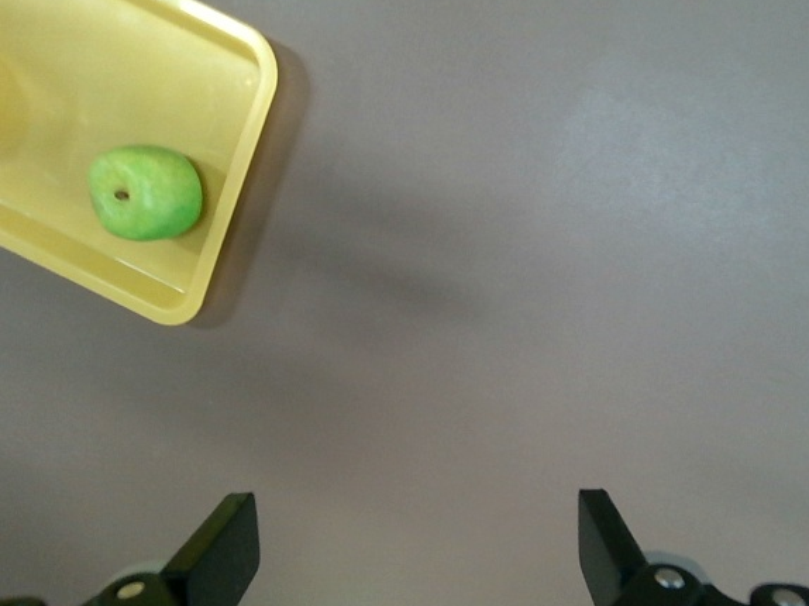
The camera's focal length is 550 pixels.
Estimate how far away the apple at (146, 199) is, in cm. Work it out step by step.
True size ≈ 7.1 cm
Edge pixels: (140, 145), (152, 239)
Size in pixels = √((152 − 140)² + (239 − 145)²) = 95 px
Depth = focal length × true size ÷ size in pixels = 550 × 7.1 ÷ 95 = 41.1 cm
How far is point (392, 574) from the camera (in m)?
0.543
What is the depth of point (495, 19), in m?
0.415
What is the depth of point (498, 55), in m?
0.421
